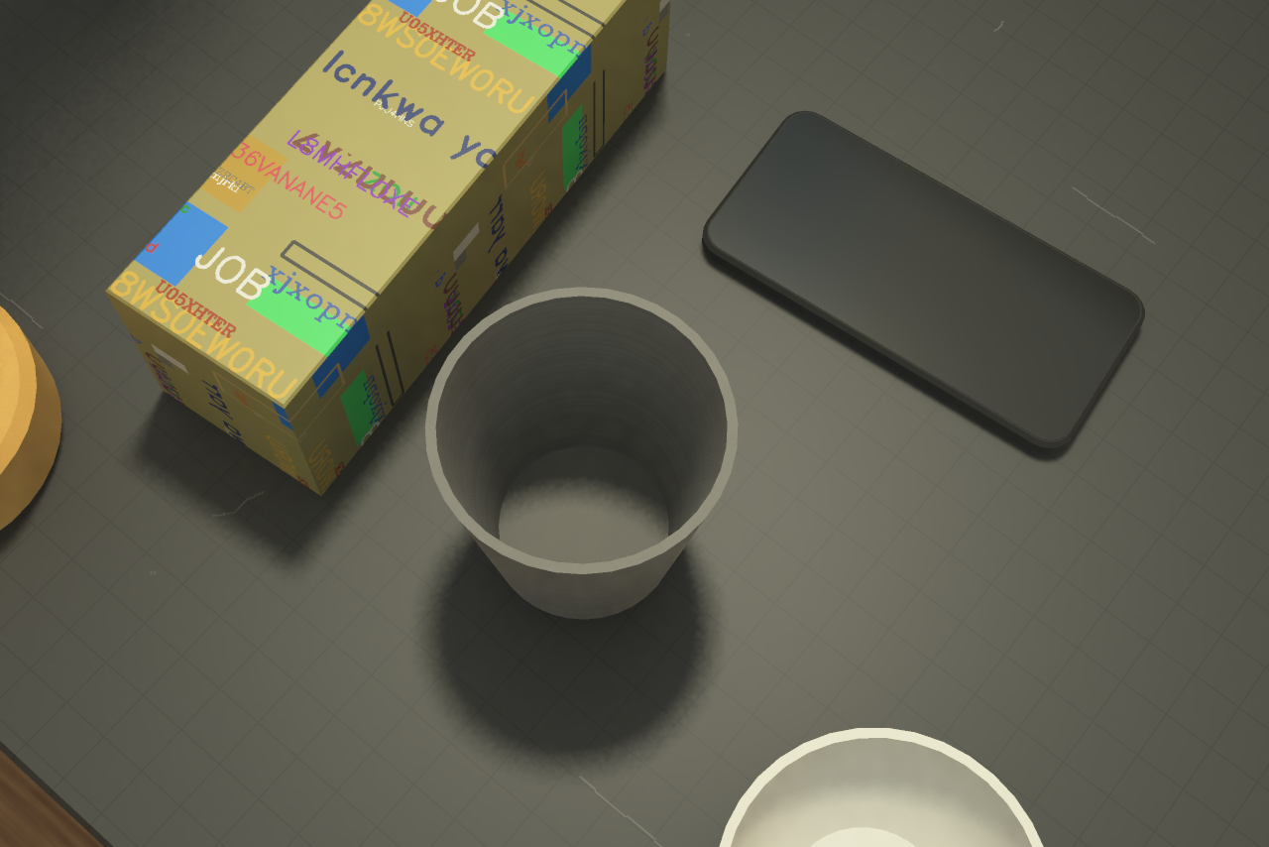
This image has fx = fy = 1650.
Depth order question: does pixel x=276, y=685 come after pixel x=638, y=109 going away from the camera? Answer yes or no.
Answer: no
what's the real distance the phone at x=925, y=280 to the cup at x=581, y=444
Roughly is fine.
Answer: Estimated: 0.13 meters.
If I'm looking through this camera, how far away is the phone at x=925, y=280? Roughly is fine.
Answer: 0.57 meters, roughly.
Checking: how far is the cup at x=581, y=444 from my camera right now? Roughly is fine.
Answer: Looks like 0.55 meters.
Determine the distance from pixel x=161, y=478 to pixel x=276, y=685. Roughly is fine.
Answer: They're about 0.08 meters apart.
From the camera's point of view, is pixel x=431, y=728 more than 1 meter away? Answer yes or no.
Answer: no
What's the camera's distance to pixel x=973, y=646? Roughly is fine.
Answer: Maybe 0.53 meters.
